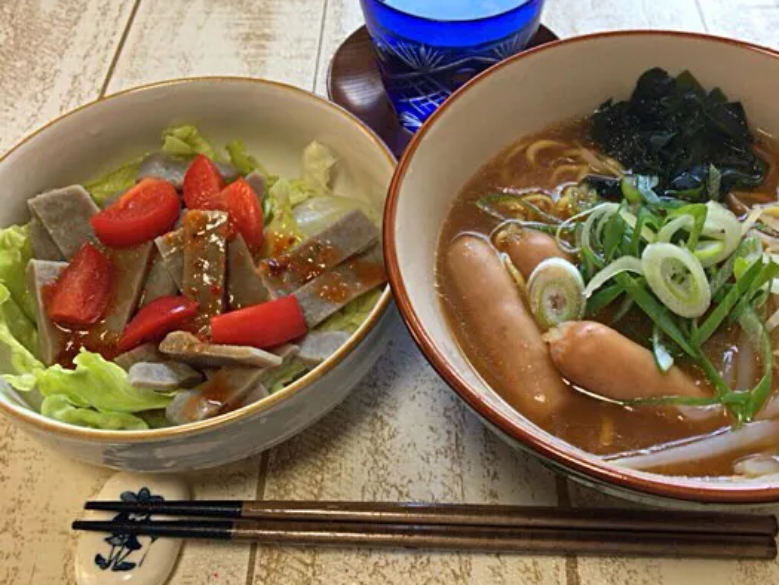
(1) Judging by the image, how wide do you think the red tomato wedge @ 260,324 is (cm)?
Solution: Probably around 1.4cm.
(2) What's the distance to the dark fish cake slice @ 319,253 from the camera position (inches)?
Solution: About 15.4in from the camera.
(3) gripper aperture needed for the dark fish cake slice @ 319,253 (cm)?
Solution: 1.4cm
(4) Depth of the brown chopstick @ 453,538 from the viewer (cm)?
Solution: Close to 33.8cm.
